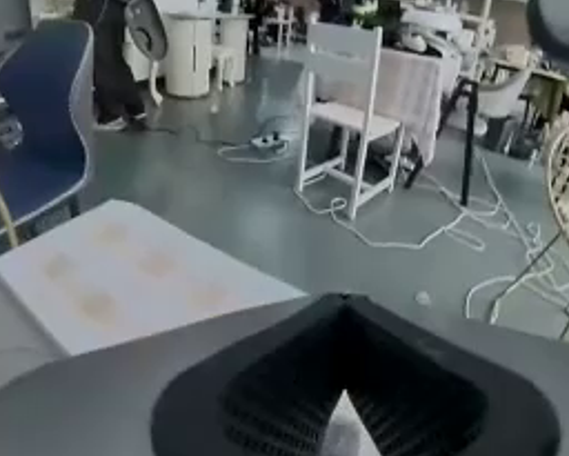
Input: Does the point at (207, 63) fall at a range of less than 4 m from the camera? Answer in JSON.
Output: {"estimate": true}
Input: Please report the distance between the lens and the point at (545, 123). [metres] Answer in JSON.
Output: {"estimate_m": 2.1}
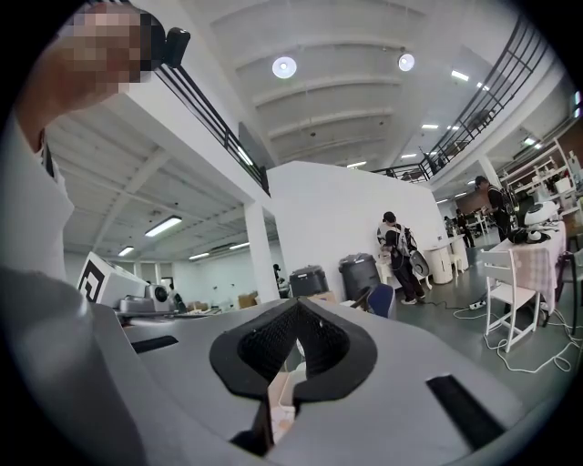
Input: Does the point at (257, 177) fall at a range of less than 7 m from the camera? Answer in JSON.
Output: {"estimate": true}
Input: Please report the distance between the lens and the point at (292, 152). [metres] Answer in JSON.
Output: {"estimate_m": 5.6}
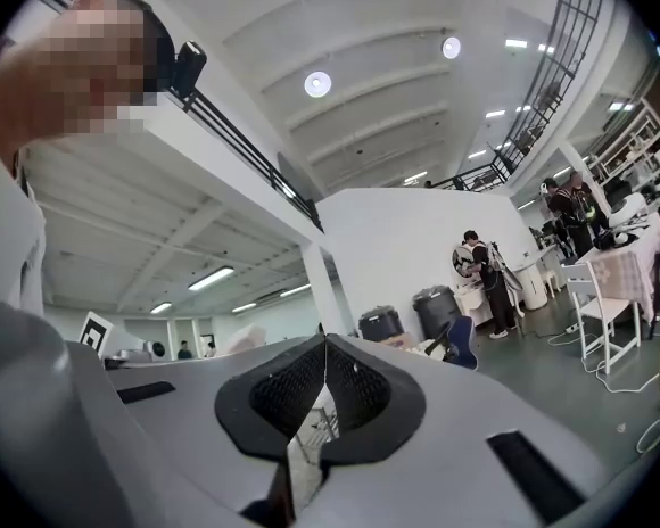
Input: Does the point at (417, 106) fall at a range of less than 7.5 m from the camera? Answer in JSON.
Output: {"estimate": true}
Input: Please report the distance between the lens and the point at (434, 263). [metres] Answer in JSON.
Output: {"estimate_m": 2.7}
